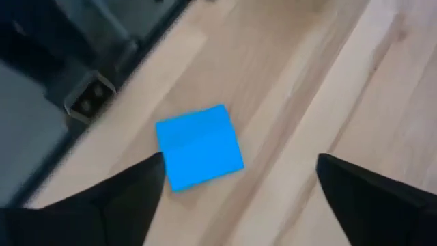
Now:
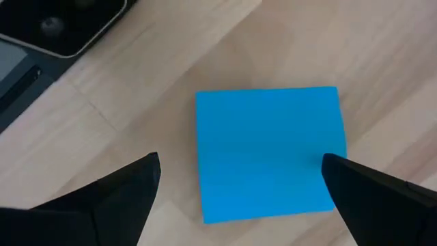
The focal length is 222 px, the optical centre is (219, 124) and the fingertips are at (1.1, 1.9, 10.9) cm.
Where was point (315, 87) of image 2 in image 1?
[213, 106]
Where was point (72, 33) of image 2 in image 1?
[93, 108]
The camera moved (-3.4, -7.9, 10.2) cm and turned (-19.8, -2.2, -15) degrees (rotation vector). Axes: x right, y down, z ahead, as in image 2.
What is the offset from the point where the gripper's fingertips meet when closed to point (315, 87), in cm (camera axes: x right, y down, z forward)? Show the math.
Match in image 1: (213, 106)
Lens distortion: small
Corrected for the turn = (213, 106) rotated by (19.8, 2.2, 15) degrees = (237, 24)
Shift in x = 237 - 315 = -78 px
Pixels from centre = 237 - 219 = 18 px
Depth = (focal length * move right - pixels from centre * move ahead) / shift = (222 * (-3.4) - 18 * 10.2) / (-78) = (-754.8 - 183.6) / (-78) = -938.4 / (-78) = 12.0 cm
Right of the camera = (x - centre x) * depth / focal length = (315 - 219) * 12.0 / 222 = 5.2 cm
Down from the camera = (y - centre y) * depth / focal length = (87 - 124) * 12.0 / 222 = -2.0 cm
From the fingertips = (right, down, depth) - fingertips = (5.2, -2.0, 12.0) - (1.1, 1.9, 10.9) = (4.1, -3.9, 1.1) cm
Would closing now pinch that exact spot? no
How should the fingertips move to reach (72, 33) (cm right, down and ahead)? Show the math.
Match in image 1: (93, 108)
Lens distortion: small
Corrected for the turn = (93, 108) rotated by (19.8, 2.2, 15) degrees = (110, -8)
Shift in y = -8 - 33 = -41 px
Pixels from centre = -8 - 124 = -132 px
Depth = (focal length * move down - pixels from centre * move ahead) / shift = (222 * (-7.9) - (-132) * 10.2) / (-41) = (-1753.8 - (-1346.4)) / (-41) = -407.4 / (-41) = 9.9 cm
Right of the camera = (x - centre x) * depth / focal length = (72 - 219) * 9.9 / 222 = -6.6 cm
Down from the camera = (y - centre y) * depth / focal length = (33 - 124) * 9.9 / 222 = -4.1 cm
From the fingertips = (right, down, depth) - fingertips = (-6.6, -4.1, 9.9) - (1.1, 1.9, 10.9) = (-7.7, -6.0, -1.0) cm
Would closing now pinch that exact spot? no
